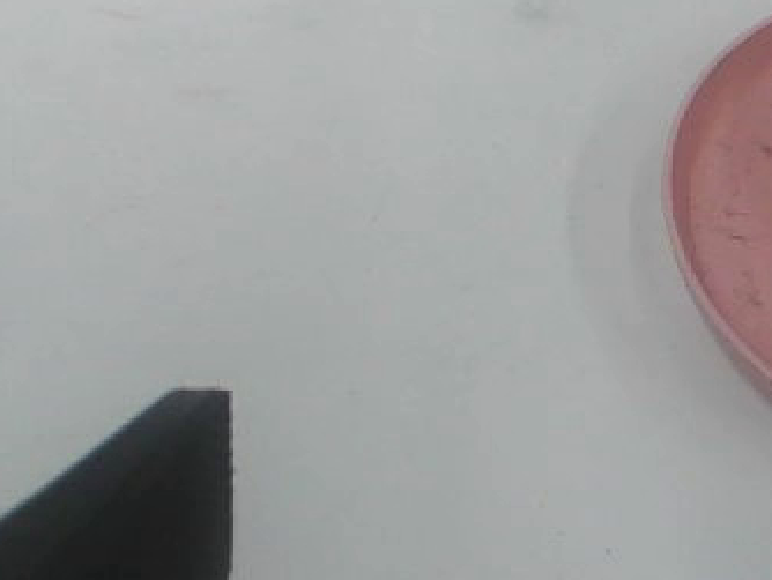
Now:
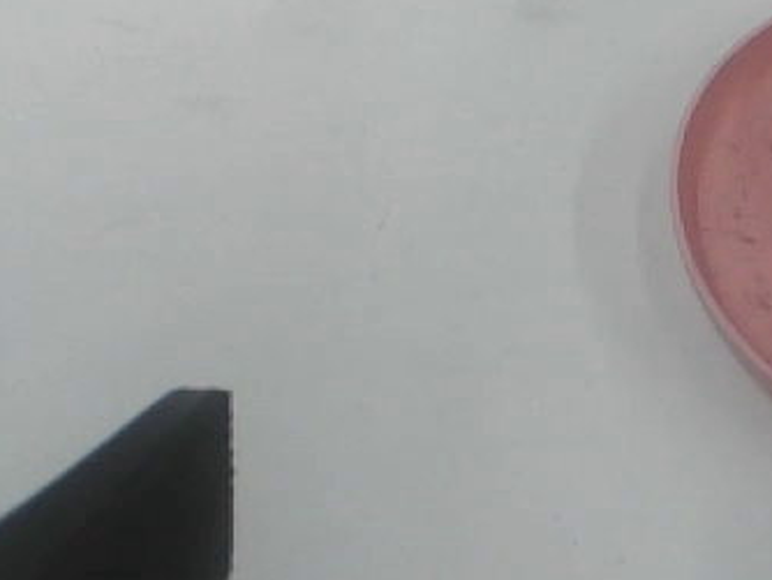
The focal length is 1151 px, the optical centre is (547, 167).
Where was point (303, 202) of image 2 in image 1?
[298, 189]
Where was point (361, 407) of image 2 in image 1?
[350, 391]
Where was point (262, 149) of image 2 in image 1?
[258, 136]
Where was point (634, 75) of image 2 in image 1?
[629, 73]
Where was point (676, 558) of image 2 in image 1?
[660, 544]
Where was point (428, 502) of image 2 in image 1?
[414, 485]
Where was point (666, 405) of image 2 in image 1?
[654, 395]
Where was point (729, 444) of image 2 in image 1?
[715, 434]
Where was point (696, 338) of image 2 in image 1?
[685, 330]
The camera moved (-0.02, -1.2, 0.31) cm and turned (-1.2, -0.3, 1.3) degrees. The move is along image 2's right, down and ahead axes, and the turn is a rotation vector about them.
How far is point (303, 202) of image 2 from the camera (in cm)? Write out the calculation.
Same point in image 1: (298, 189)
Lens distortion: small
Corrected for the turn = (298, 189) rotated by (1.2, 0.3, -1.3) degrees = (305, 170)
Parallax in y = 170 - 202 = -32 px
Pixels from centre = 170 - 167 = 3 px
Depth = (focal length * move down - pixels from centre * move ahead) / parallax = (1151 * (-1.2) - 3 * 0.31) / (-32) = (-1381.2 - 0.93) / (-32) = -1382.13 / (-32) = 43.2 cm
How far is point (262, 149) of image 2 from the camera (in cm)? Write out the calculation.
Same point in image 1: (258, 136)
Lens distortion: small
Corrected for the turn = (258, 136) rotated by (1.2, 0.3, -1.3) degrees = (263, 118)
Parallax in y = 118 - 149 = -31 px
Pixels from centre = 118 - 167 = -49 px
Depth = (focal length * move down - pixels from centre * move ahead) / parallax = (1151 * (-1.2) - (-49) * 0.31) / (-31) = (-1381.2 - (-15.19)) / (-31) = -1366.01 / (-31) = 44.1 cm
